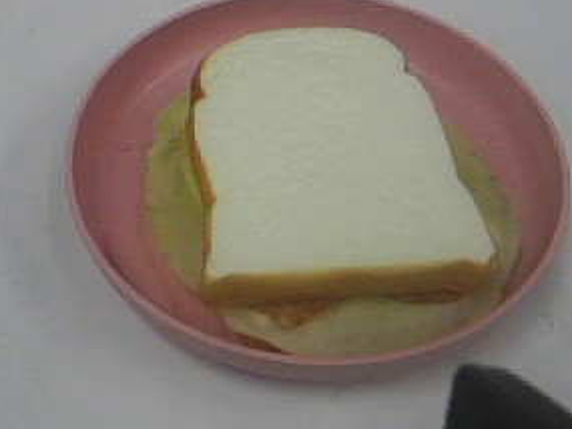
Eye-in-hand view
Comparing how far point (159, 237) and point (23, 77) are from the camera, the farther is point (23, 77).
The distance from point (159, 237) to point (422, 203) is 10.8cm.
The camera is separated from point (235, 343) by 38.9cm.
